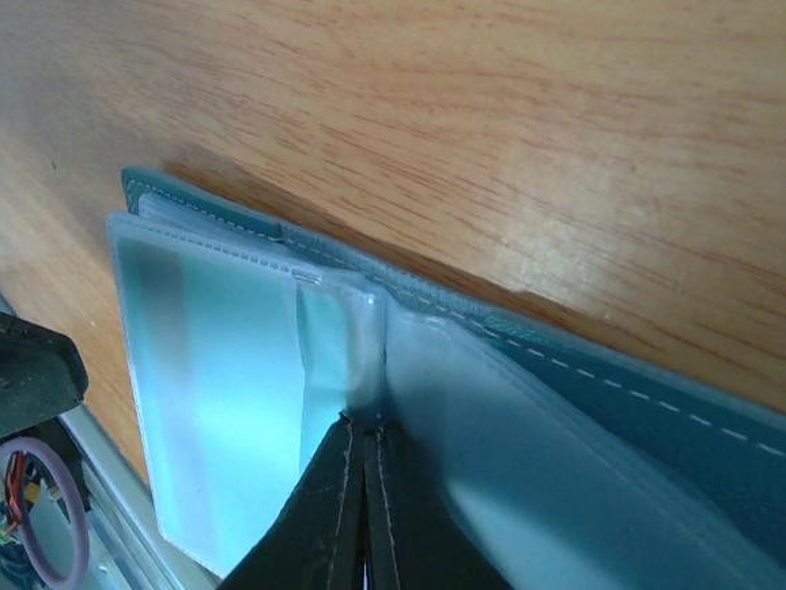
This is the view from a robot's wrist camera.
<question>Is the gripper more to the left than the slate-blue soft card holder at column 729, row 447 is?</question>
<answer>yes</answer>
